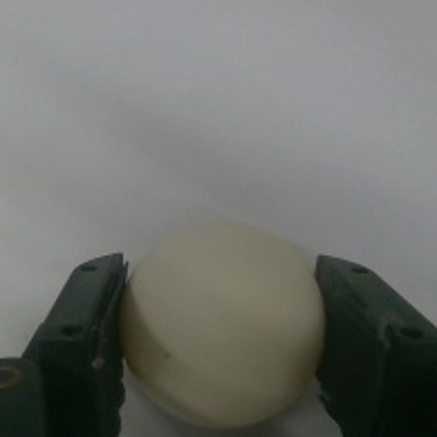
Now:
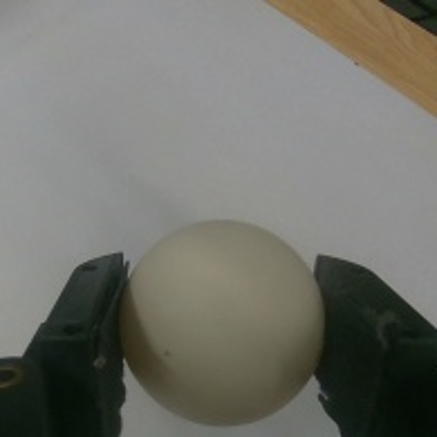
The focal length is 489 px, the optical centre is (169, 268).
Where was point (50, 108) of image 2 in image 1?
out of view
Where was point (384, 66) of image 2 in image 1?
out of view
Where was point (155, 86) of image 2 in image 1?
out of view
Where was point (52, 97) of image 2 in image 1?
out of view
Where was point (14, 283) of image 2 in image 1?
out of view
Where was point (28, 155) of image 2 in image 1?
out of view
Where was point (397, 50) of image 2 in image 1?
out of view
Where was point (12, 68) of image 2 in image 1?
out of view
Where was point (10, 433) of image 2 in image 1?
on the gripper
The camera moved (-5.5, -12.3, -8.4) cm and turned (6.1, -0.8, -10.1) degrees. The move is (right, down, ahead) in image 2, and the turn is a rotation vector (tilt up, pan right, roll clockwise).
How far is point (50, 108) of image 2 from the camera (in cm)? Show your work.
Match in image 1: out of view, so can't triangulate
Depth ≈ 30.2 cm
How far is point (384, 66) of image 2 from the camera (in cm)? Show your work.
Match in image 1: out of view, so can't triangulate
Depth ≈ 36.1 cm
